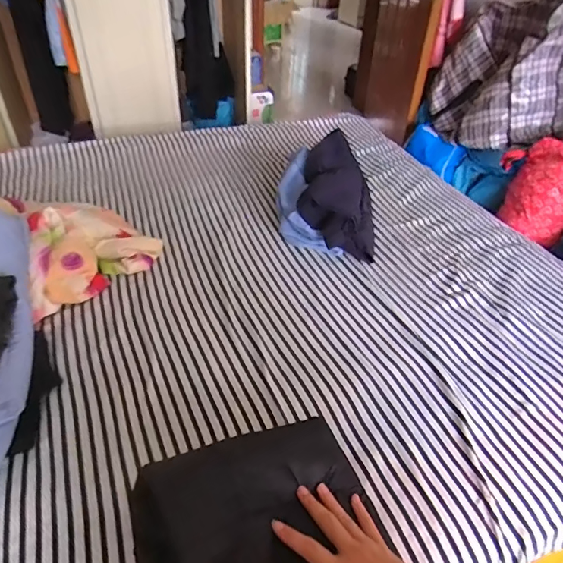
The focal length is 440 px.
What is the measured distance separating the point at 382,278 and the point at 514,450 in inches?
17.54

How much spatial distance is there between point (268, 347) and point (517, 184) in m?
1.49

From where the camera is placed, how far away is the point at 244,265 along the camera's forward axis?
1.03 m

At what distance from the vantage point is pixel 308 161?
3.645ft

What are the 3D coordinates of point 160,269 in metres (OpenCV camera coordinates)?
(-0.276, -0.027, 1.005)

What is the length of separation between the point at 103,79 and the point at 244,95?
63.9 centimetres

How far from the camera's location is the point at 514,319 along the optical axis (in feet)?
2.94

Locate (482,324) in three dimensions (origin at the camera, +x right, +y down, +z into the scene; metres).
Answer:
(0.401, 0.086, 0.880)

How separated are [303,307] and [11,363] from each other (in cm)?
52.9

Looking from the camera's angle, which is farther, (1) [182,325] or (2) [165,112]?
(2) [165,112]

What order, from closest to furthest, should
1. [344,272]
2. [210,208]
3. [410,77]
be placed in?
[344,272] < [210,208] < [410,77]

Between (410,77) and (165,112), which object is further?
(410,77)

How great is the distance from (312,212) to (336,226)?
0.07m

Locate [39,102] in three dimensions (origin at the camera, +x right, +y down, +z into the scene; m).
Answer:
(-1.099, -0.810, 1.996)

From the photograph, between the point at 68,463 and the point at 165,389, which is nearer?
the point at 68,463

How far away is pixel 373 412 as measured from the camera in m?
0.73

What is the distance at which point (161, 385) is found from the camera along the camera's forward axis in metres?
0.77

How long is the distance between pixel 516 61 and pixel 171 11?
1359 mm

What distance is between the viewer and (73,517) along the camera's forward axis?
596 mm

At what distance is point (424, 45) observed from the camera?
2.08 meters

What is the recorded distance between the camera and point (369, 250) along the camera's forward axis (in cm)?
103.9

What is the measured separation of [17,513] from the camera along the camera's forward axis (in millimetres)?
599

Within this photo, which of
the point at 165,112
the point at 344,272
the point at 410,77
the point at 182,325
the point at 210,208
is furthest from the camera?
the point at 410,77
